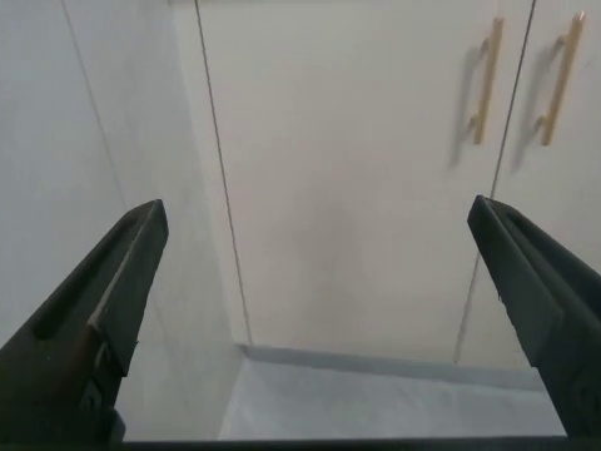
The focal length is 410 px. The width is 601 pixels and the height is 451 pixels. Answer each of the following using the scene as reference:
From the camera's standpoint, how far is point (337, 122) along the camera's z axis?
560 millimetres

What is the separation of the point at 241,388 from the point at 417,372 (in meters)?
0.38

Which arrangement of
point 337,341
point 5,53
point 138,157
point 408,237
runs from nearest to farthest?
point 5,53 < point 138,157 < point 408,237 < point 337,341

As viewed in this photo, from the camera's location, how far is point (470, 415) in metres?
0.80

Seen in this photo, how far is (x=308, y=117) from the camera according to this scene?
0.56 metres

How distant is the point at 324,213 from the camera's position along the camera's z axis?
2.088ft

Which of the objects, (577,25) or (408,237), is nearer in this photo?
(577,25)

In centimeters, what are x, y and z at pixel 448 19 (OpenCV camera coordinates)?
(17.4, -24.3, 48.0)

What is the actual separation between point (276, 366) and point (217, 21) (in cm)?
69.7

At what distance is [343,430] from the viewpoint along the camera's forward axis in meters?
0.78

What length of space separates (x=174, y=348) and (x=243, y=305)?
0.20 metres

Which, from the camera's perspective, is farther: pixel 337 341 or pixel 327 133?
pixel 337 341

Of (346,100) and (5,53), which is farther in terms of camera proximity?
(346,100)

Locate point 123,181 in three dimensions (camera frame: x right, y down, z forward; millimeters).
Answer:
(-194, -48, 433)

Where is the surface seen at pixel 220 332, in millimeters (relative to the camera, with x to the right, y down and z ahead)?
(-150, 199, 742)

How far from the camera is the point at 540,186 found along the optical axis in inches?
22.65

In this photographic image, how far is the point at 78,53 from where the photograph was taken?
14.43 inches

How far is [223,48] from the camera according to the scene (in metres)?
0.53

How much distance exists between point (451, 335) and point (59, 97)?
0.70 meters

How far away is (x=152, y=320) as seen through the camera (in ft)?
1.66

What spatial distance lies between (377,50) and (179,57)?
0.856 ft

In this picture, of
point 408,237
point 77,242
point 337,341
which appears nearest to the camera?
point 77,242

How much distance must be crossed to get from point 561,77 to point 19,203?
22.96 inches
